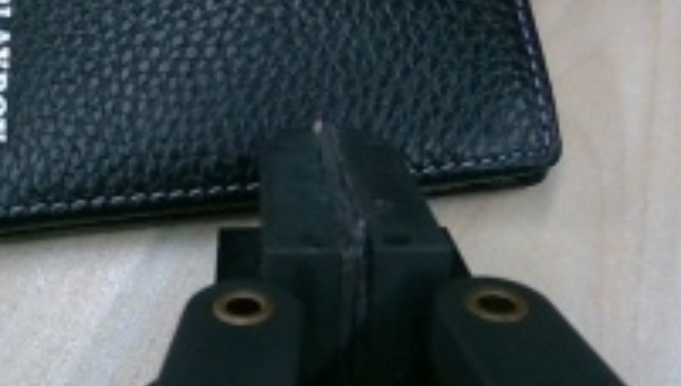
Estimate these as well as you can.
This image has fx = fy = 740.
From this vantage point, how far off is the spot at pixel <249, 204> (centimeters)? -> 10.9 cm
From this vantage point, how far off is the spot at pixel <265, 218> (centimeters)? -> 7.8 cm
From this vantage point, how far off is the spot at pixel <675, 275> (centimeters)? -> 11.7 cm
From this vantage point, how far off is the spot at pixel <492, 289> (centimeters)? -> 7.4 cm
From this vantage point, how far off is the spot at pixel <340, 143> (centimeters)? -> 9.4 cm
From this vantage point, how far off is the spot at pixel <350, 252> (centimeters)? -> 7.3 cm
Could you estimate how far the spot at pixel <476, 157> is from the camera (centimeters)? -> 11.2 cm
